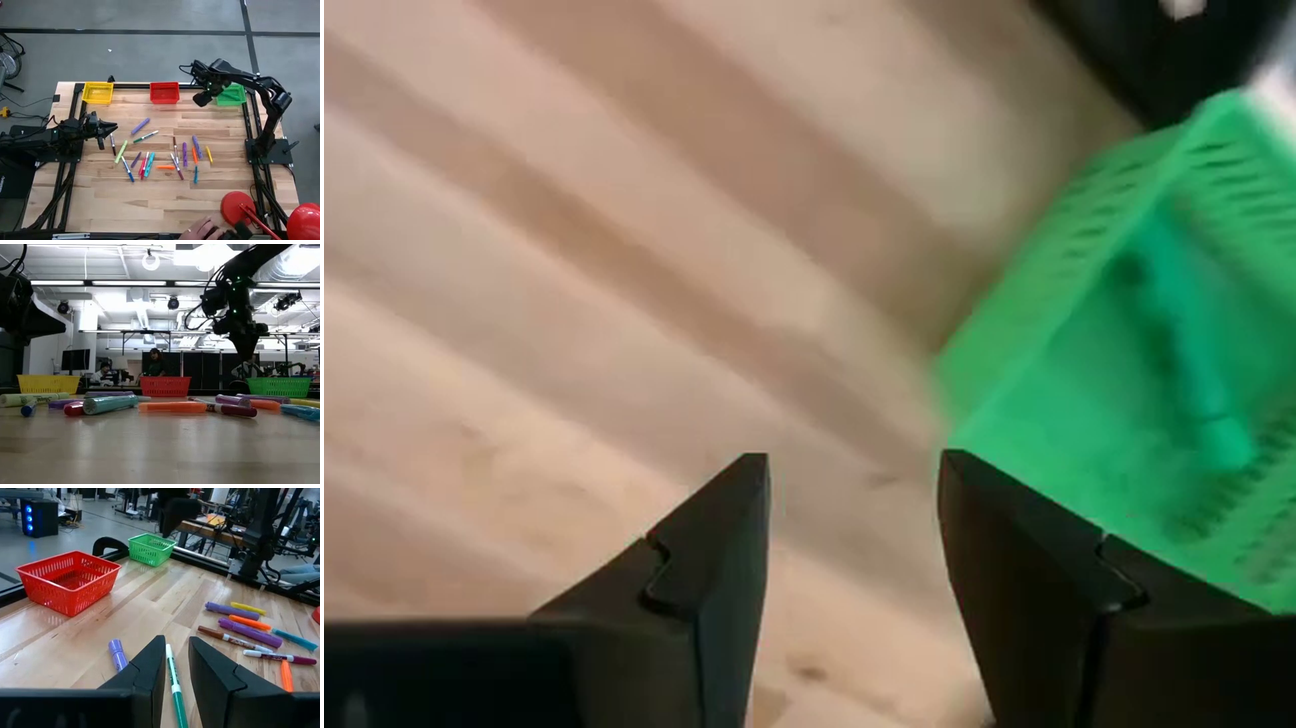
[INFO] jaw tip to the green marker seen at (x=1187, y=348) distance (inches): 7
